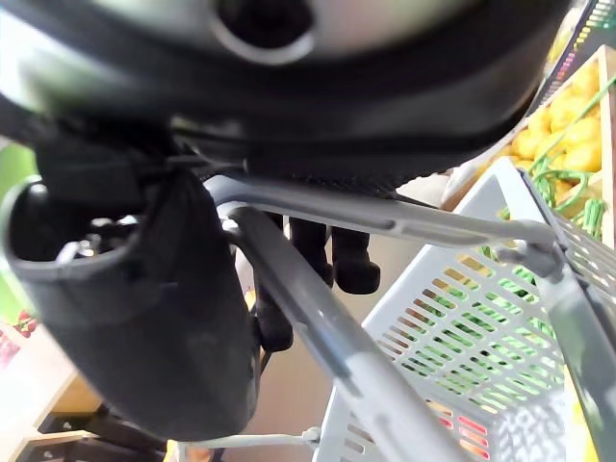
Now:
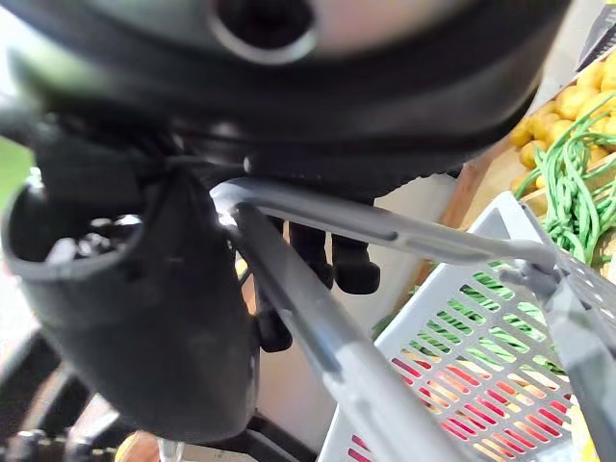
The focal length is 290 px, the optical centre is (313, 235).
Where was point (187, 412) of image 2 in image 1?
on the gripper
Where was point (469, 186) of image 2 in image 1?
hidden
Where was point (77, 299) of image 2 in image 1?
on the gripper
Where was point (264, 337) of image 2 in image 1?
on the gripper
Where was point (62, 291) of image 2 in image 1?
on the gripper
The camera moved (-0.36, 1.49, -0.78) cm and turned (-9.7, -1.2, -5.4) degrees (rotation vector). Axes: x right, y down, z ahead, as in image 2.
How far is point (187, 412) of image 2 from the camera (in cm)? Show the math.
Same point in image 1: it moves with the camera, so can't triangulate
Depth ~ 6.1 cm
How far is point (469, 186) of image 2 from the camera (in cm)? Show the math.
Same point in image 1: hidden, so can't triangulate
Depth ~ 95.8 cm
